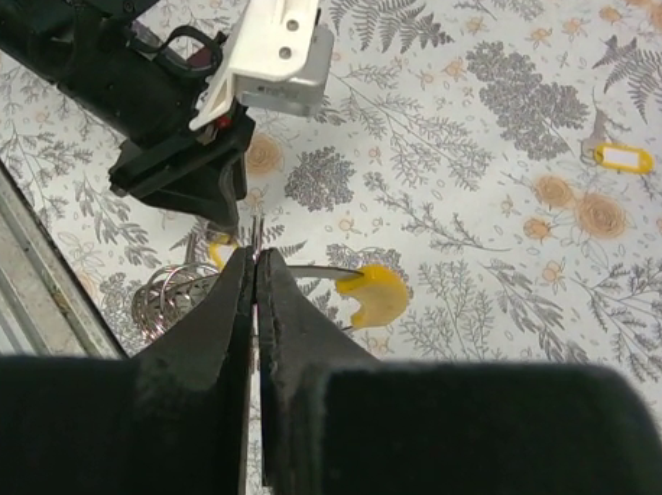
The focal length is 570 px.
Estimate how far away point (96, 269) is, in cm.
45.5
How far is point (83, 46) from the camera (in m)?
0.25
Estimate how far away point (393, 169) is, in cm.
48.4
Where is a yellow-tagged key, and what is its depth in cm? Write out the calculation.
Location: (617, 158)
Endpoints: (594, 153), (653, 163)
Size in pixels = √((653 - 594)² + (163 - 153)²) = 60 px
True size ≈ 4.9 cm
Distance from the camera = focal length × true size / size in pixels = 570 × 4.9 / 60 = 46.5 cm
